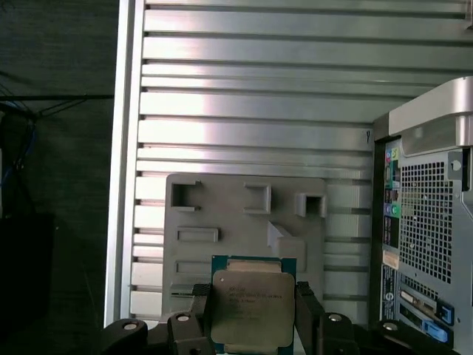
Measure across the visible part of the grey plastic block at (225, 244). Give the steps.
Real span ≈ 21.6 cm
Edge pixels: (164, 243), (323, 246)
Span in pixels = √((323 − 164)² + (246 − 243)²) = 159 px
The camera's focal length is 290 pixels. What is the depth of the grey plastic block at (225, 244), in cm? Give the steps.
Distance from the camera = focal length × real span ÷ span in pixels = 290 × 21.6 ÷ 159 = 39.4 cm
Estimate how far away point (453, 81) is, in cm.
24.4
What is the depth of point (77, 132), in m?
1.278
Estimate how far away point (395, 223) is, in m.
0.353
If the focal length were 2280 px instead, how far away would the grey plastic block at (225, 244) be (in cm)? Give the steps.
Distance from the camera = focal length × real span ÷ span in pixels = 2280 × 21.6 ÷ 159 = 309.7 cm
